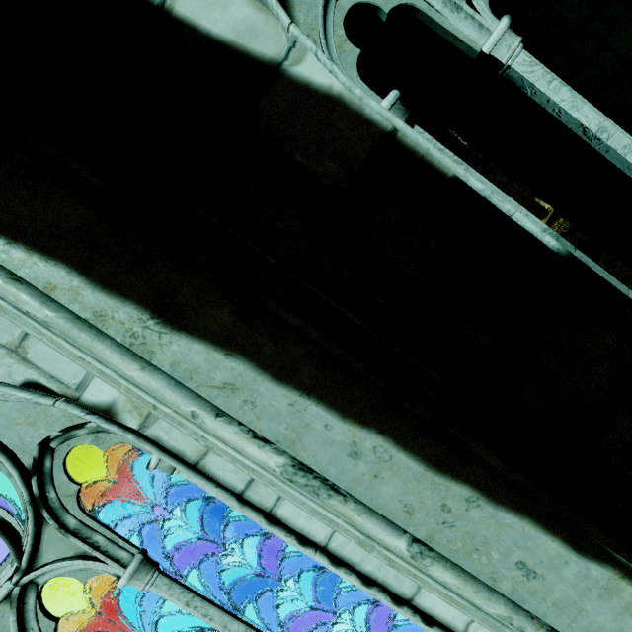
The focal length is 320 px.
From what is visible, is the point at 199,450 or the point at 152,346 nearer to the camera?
the point at 152,346

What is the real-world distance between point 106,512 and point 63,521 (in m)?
2.49

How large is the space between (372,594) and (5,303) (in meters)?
2.75

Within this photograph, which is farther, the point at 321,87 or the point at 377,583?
the point at 377,583

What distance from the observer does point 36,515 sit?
1.98 meters

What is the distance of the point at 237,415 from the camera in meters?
1.26

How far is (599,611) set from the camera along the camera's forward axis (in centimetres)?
138

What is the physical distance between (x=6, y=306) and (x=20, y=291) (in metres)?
0.27

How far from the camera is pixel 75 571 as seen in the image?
206 cm

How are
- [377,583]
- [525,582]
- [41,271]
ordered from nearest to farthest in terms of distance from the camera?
1. [41,271]
2. [525,582]
3. [377,583]

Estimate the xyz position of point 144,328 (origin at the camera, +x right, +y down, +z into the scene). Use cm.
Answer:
(-67, 5, 123)

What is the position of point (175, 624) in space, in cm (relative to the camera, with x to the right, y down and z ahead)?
(-127, 278, 285)

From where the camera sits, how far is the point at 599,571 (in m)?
1.38

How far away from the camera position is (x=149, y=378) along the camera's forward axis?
3.94ft

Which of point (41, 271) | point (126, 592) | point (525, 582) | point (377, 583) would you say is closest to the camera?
point (41, 271)

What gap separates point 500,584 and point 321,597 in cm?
587

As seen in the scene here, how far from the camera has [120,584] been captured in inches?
80.0

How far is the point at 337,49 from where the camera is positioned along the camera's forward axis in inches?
70.6

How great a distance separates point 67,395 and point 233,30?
6.29 ft

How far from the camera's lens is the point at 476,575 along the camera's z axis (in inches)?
52.9

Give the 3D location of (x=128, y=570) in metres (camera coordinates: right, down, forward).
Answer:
(-1.20, 1.63, 2.02)

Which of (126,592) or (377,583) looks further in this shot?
(126,592)

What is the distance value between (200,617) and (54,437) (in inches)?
60.2
